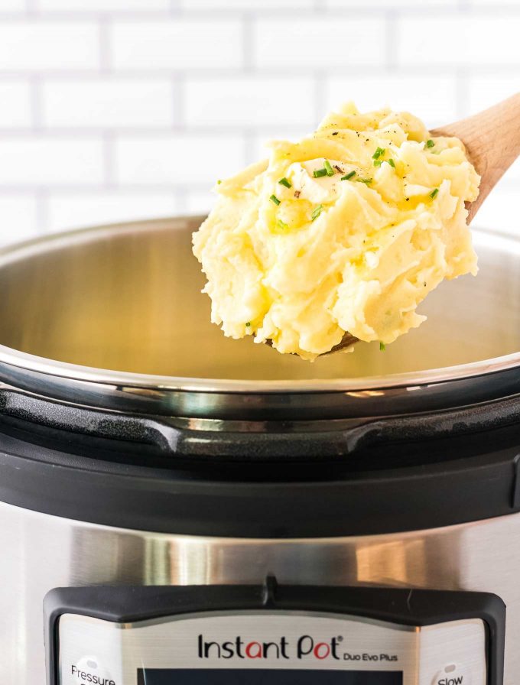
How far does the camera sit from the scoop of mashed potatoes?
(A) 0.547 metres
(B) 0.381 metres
A
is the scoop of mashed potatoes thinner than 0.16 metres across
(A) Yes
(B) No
A
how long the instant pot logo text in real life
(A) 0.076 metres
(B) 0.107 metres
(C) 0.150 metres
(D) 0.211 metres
A
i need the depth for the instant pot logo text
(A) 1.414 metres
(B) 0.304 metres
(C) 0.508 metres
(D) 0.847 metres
C
